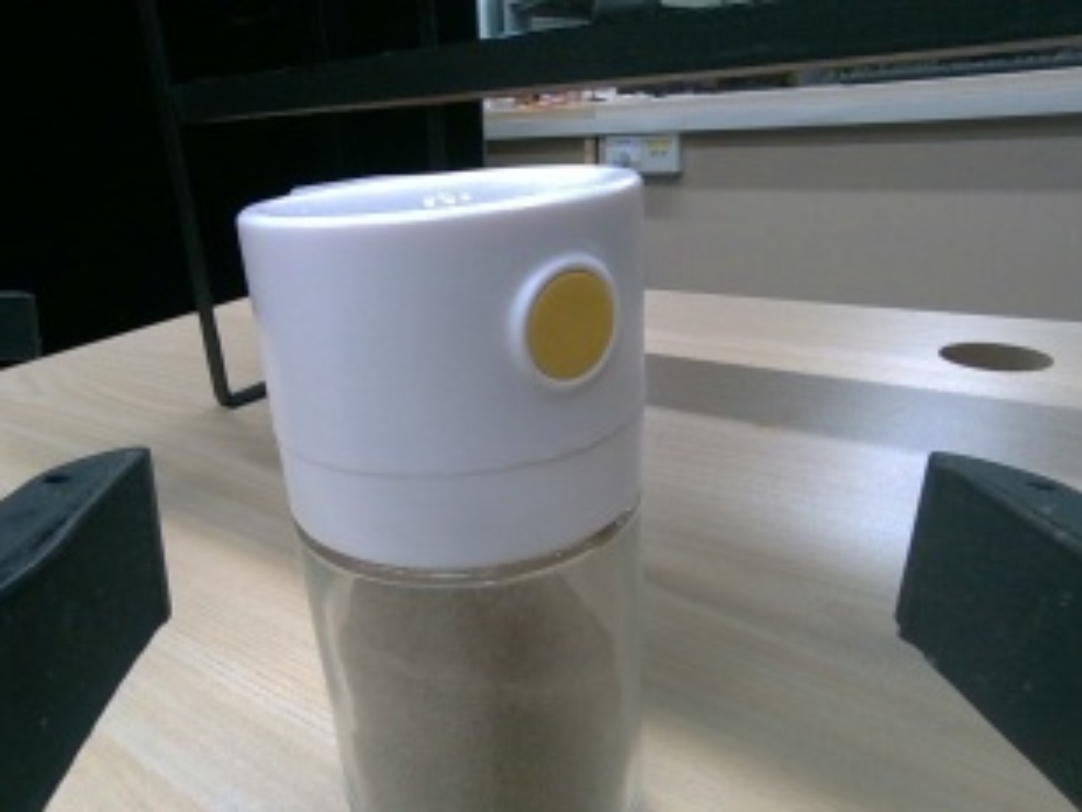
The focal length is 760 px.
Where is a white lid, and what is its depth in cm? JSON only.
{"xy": [446, 288], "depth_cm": 8.6}
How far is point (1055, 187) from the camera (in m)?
1.328
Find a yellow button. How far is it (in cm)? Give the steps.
Position in the image: (569, 323)
Edge pixels: (569, 271), (569, 379)
Apparent size = 379 - 271 = 108 px
Physical size ~ 1.3 cm
Depth = focal length * physical size / apparent size = 760 * 1.3 / 108 = 9.1 cm
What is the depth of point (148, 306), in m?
1.305
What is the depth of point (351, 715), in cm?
12.6
